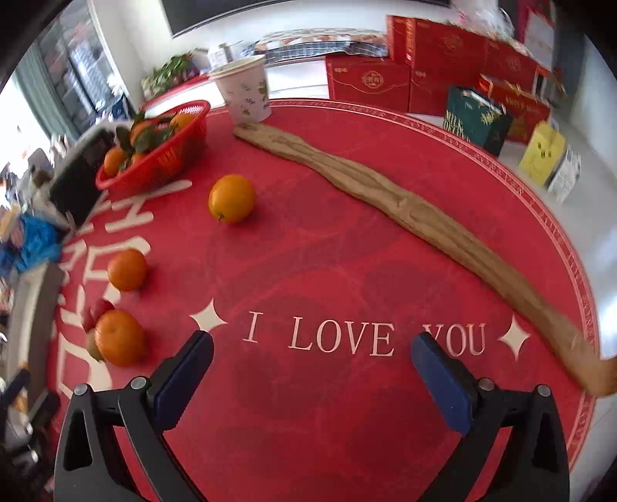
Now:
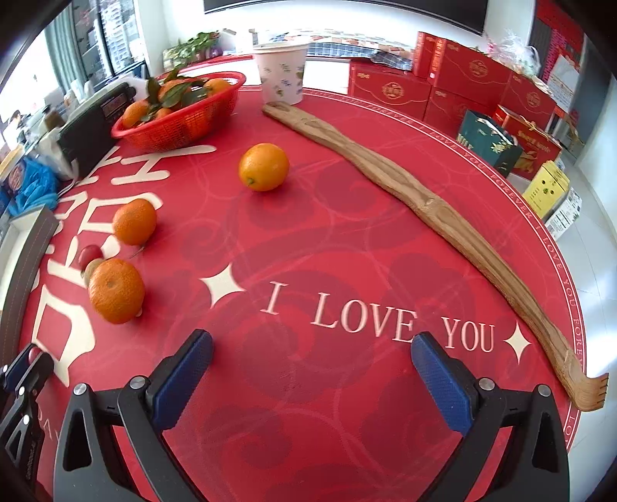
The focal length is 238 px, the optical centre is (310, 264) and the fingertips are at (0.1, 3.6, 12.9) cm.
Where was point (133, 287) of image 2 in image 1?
[132, 331]
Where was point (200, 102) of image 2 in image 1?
[168, 142]
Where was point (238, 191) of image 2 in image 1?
[214, 225]
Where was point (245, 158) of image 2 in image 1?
[212, 194]
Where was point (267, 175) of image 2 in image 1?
[234, 207]
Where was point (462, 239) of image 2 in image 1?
[442, 237]
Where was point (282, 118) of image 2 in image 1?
[251, 139]
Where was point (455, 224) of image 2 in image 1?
[432, 221]
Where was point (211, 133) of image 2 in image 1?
[187, 167]
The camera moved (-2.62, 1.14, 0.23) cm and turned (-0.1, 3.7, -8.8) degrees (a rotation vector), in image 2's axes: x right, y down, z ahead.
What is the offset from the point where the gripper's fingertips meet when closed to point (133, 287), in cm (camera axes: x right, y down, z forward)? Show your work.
In image 1: (132, 331)
Lens distortion: too large to triangulate
Estimated depth ≈ 10.4 cm
Right of the camera ≈ -9.8 cm
Down from the camera ≈ 1.2 cm
From the fingertips = (right, down, depth) − fingertips = (-9.8, 1.2, 10.4) − (0.1, 3.6, 12.9) = (-9.9, -2.4, -2.5) cm
Between the fingers? no
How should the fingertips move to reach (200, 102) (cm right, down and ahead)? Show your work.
In image 1: (168, 142)
Lens distortion: too large to triangulate
Estimated depth ≈ 15.9 cm
Right of the camera ≈ -9.8 cm
Down from the camera ≈ -14.3 cm
From the fingertips = (right, down, depth) − fingertips = (-9.8, -14.3, 15.9) − (0.1, 3.6, 12.9) = (-9.9, -17.9, 3.0) cm
Between the fingers? no
